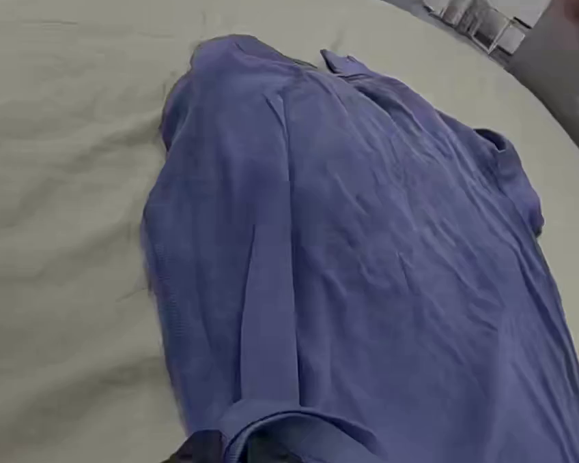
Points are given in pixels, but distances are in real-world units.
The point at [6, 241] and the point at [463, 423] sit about 27.6 centimetres from each other.
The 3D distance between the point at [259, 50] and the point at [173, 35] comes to 10.2 centimetres.
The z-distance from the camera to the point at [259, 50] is 37.5 centimetres.
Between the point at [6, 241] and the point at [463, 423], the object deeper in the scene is the point at [463, 423].
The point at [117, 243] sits 19.2 centimetres from the camera.
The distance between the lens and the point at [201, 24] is 43.0 centimetres.
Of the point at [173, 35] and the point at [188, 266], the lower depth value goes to the point at [188, 266].
